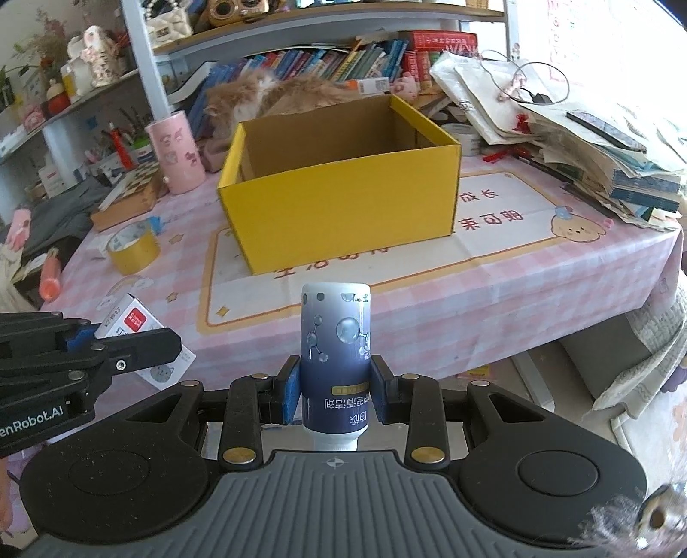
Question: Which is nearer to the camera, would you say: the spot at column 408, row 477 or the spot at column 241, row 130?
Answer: Of the spot at column 408, row 477 and the spot at column 241, row 130, nearest the camera position is the spot at column 408, row 477.

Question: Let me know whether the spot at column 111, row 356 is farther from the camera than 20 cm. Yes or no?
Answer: no

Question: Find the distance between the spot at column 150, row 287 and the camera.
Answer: The image puts the spot at column 150, row 287 at a depth of 37.1 cm.

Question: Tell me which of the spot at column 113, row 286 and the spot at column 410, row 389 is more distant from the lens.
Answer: Between the spot at column 113, row 286 and the spot at column 410, row 389, the more distant from the lens is the spot at column 113, row 286.

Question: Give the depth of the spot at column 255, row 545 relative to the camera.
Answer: From the lens, the spot at column 255, row 545 is about 3.4 cm away.

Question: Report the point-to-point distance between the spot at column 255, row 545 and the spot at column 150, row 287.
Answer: The estimated distance from the spot at column 150, row 287 to the spot at column 255, row 545 is 40.6 cm.

